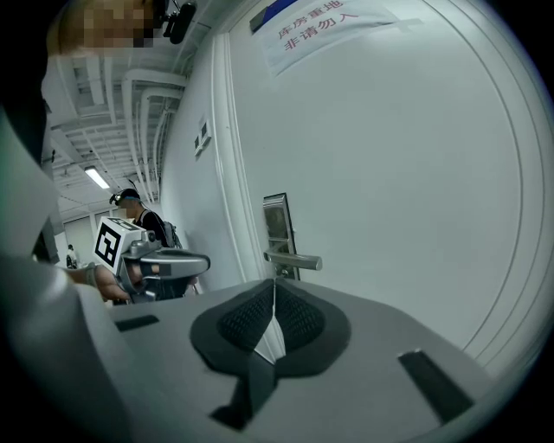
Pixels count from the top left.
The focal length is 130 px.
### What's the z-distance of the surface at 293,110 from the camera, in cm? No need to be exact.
22

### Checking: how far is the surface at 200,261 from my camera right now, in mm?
187

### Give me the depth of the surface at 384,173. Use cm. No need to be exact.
16

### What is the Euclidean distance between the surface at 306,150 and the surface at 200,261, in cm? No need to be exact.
27

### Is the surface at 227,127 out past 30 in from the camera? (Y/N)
N.

